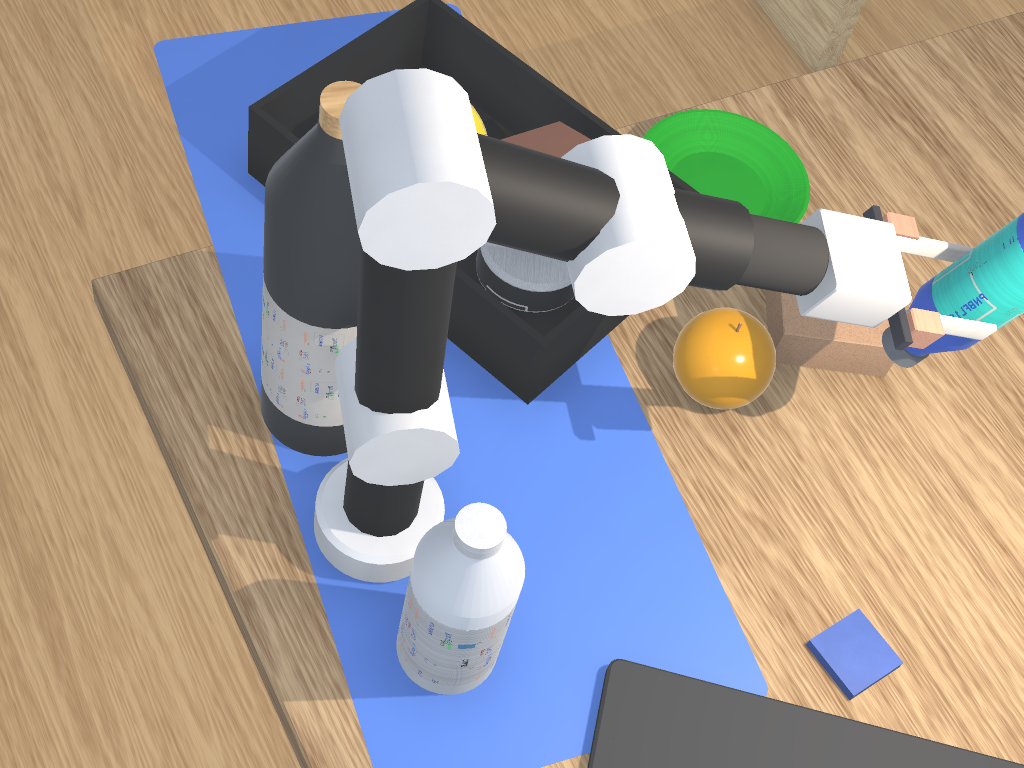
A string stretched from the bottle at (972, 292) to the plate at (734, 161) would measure 0.41 m.
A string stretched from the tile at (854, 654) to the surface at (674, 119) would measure 0.49 m.
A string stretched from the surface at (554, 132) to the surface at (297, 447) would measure 0.32 m.
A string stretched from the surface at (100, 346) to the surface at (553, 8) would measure 0.94 m.
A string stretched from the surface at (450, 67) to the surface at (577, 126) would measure 0.14 m.
